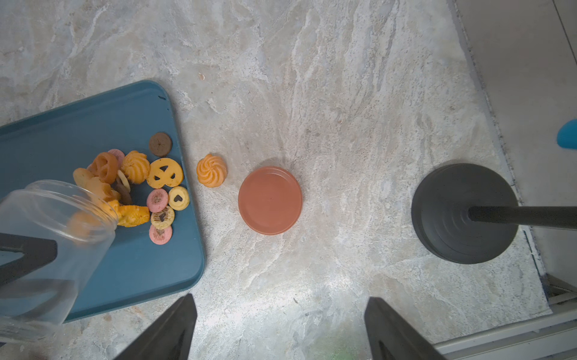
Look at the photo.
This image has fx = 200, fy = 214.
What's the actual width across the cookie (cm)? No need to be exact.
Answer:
approximately 4 cm
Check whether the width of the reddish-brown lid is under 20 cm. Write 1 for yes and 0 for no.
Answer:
1
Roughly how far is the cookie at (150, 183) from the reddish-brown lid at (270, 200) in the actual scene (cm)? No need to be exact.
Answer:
approximately 16 cm
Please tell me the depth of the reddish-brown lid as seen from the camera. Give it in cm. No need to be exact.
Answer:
approximately 26 cm
